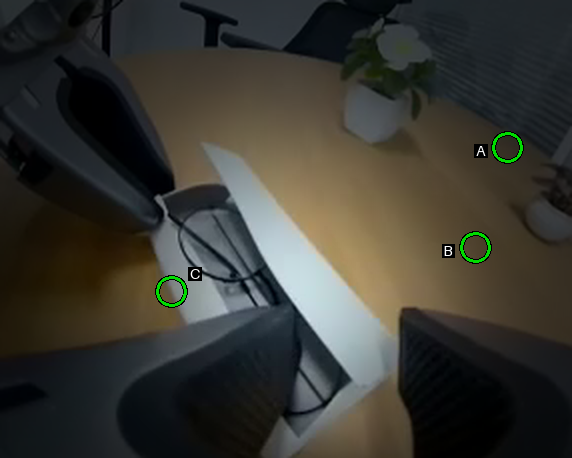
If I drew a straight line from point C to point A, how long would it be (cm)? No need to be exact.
67 centimeters.

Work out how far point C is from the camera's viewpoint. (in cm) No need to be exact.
18 centimeters.

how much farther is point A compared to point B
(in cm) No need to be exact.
27 centimeters.

